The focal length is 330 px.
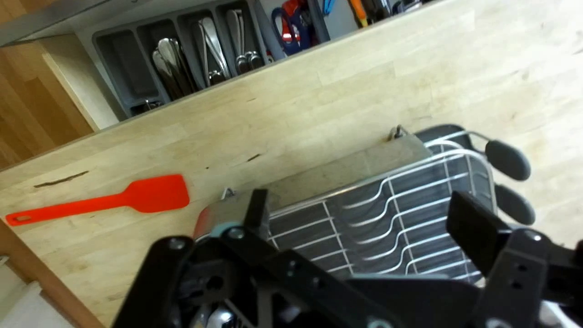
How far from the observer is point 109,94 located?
22.95 inches

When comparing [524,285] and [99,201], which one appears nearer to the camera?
[524,285]

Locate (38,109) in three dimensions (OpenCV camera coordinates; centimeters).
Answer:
(-96.4, -21.2, 125.9)

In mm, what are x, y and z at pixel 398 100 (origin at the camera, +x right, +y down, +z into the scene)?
(136, -84, 436)

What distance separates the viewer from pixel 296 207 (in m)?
0.348

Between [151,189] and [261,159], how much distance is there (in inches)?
6.24

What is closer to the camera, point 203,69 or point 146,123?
point 146,123

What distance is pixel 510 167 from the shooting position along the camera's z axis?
1.190ft

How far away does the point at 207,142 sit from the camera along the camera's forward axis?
1.457ft

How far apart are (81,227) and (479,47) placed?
23.58 inches

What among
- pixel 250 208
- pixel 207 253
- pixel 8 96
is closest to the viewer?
pixel 207 253

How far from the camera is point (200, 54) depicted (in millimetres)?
560

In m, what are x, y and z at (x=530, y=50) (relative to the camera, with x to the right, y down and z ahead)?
(0.296, -0.144, 0.419)

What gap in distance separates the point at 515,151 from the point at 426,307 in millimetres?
335

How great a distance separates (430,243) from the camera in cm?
48.2

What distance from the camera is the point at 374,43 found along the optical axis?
0.404m

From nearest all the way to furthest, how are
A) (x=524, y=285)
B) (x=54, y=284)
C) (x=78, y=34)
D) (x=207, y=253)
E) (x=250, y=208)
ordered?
(x=524, y=285), (x=207, y=253), (x=250, y=208), (x=78, y=34), (x=54, y=284)

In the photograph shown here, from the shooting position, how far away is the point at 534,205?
521 millimetres

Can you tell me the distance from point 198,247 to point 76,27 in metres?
0.530

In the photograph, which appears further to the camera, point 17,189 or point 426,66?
point 17,189

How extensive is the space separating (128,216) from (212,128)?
7.53 inches

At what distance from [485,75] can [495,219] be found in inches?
14.61

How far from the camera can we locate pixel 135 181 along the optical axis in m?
0.459
